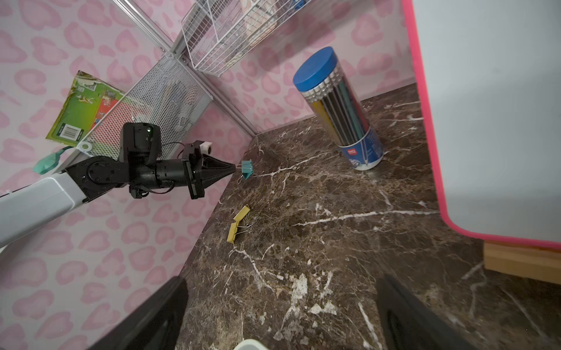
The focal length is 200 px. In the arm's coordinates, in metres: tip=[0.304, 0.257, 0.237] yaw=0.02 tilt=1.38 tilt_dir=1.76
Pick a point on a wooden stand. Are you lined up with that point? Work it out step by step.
Wooden stand: at (509, 261)
Spot straight below the gripper: below the image
Error right in the image ~ 0.112 m
Error up in the image ~ 0.043 m
Image right, in the arm's axes = (cos(yaw), sin(yaw)) = (cos(0.02), sin(0.02)) = (1.000, 0.020)
Image up, in the arm's axes = (-sin(yaw), cos(yaw)) = (-0.020, 1.000)
Move = error right * image right + error up * image up = 0.112 * (1.000, 0.020) + 0.043 * (-0.020, 1.000) = (0.111, 0.045) m
Goal = tip + move = (0.304, 0.257) + (0.111, 0.045) = (0.415, 0.302) m
Distance to move = sqrt(0.111**2 + 0.045**2) = 0.120 m
Lined up (within 0.02 m)? 0.120 >= 0.02, so no
